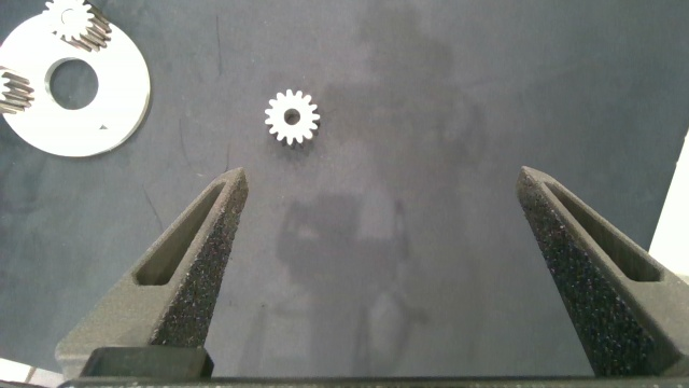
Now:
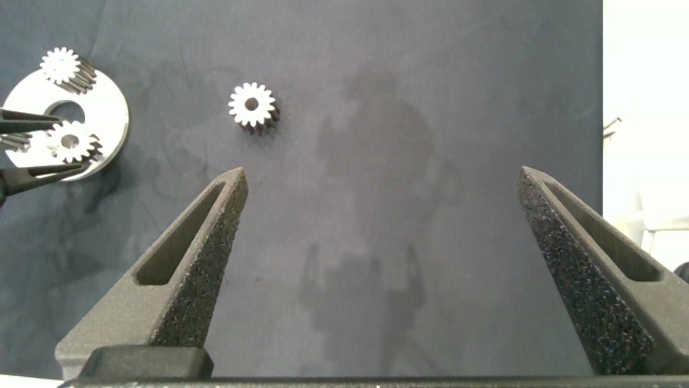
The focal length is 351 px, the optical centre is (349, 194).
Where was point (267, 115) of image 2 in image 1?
[307, 134]
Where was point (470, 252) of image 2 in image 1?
[489, 319]
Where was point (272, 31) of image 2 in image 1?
[329, 24]
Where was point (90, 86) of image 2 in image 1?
[104, 44]
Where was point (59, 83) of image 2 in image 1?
[68, 40]
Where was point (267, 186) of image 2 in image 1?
[291, 208]
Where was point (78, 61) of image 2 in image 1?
[90, 14]
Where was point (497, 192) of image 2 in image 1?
[533, 263]
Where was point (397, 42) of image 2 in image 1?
[469, 70]
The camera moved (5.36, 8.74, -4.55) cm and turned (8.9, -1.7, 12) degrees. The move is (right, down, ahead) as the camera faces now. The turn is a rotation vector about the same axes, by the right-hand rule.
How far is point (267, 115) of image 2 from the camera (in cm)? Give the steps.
Match in image 1: (307, 134)
Lens distortion: small
With the camera's turn undone = (307, 134) rotated by (-8.9, 1.7, -12) degrees = (312, 198)
Shift in y = 198 − 115 = 83 px
Pixels from centre = 198 − 194 = 4 px
Depth = (focal length × move down − pixels from centre × move ahead) ÷ shift = (351 × 8.74 − 4 × (-4.55)) ÷ 83 = (3067.74 − (-18.2)) ÷ 83 = 3085.94 ÷ 83 = 37.2 cm
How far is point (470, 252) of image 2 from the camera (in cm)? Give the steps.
Match in image 1: (489, 319)
Lens distortion: small
With the camera's turn undone = (489, 319) rotated by (-8.9, 1.7, -12) degrees = (542, 350)
Shift in y = 350 − 252 = 98 px
Pixels from centre = 350 − 194 = 156 px
Depth = (focal length × move down − pixels from centre × move ahead) ÷ shift = (351 × 8.74 − 156 × (-4.55)) ÷ 98 = (3067.74 − (-709.8)) ÷ 98 = 3777.54 ÷ 98 = 38.5 cm
